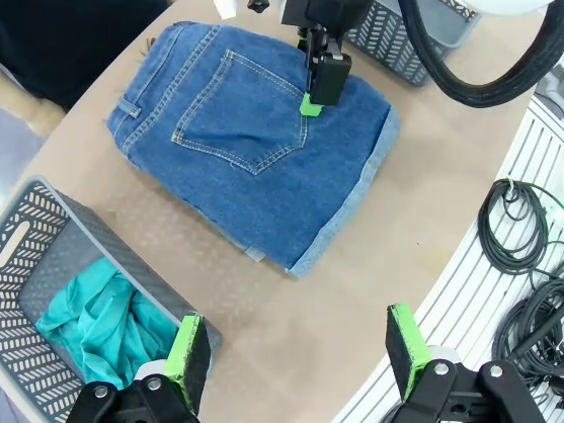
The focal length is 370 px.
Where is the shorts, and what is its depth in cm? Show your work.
Pixel: (257, 132)
Opposite edges: (200, 214), (301, 52)
Size in pixels = sqrt((301 - 200)**2 + (214 - 52)**2) = 191 px
True size ~ 21.5 cm
Depth = focal length * true size / size in pixels = 370 * 21.5 / 191 = 41.6 cm
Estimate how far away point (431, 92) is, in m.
0.514
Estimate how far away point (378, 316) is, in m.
0.449
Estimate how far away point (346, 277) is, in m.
0.460
